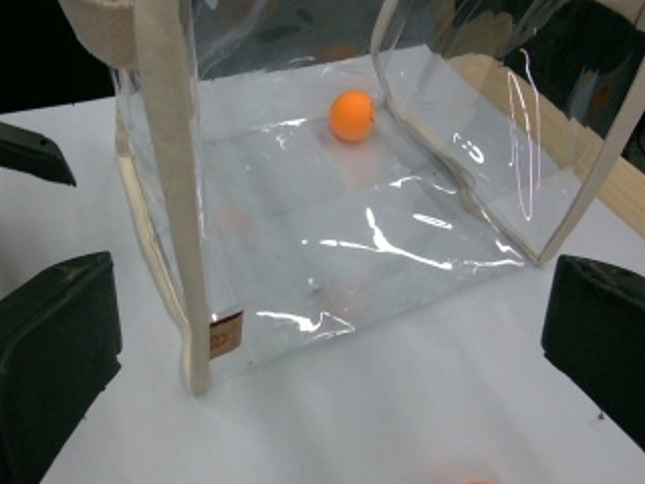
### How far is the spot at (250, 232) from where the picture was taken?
~11.8 inches

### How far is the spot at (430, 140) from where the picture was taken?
~14.9 inches

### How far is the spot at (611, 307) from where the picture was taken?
~3.1 inches

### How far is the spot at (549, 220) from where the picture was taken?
~12.2 inches

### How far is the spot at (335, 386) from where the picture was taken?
~9.5 inches

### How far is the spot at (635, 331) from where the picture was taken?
~3.0 inches

